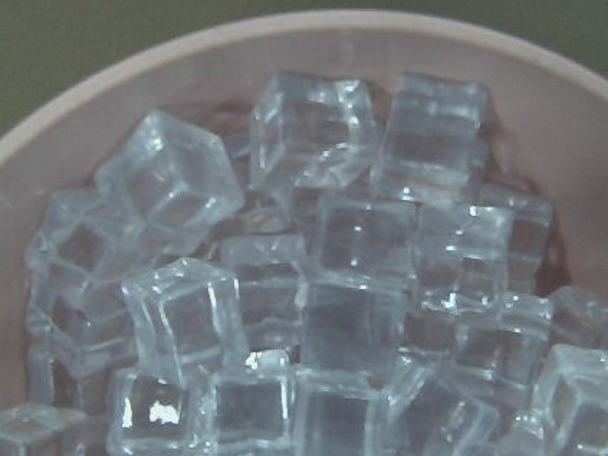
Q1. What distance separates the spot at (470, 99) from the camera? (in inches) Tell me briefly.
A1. The z-distance from the camera to the spot at (470, 99) is 5.8 inches.

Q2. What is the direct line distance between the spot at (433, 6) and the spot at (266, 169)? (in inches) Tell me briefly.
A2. The spot at (433, 6) and the spot at (266, 169) sit about 4.3 inches from each other.

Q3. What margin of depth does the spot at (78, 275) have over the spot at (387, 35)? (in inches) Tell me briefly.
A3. The extra depth of the spot at (78, 275) over the spot at (387, 35) is 1.0 inches.

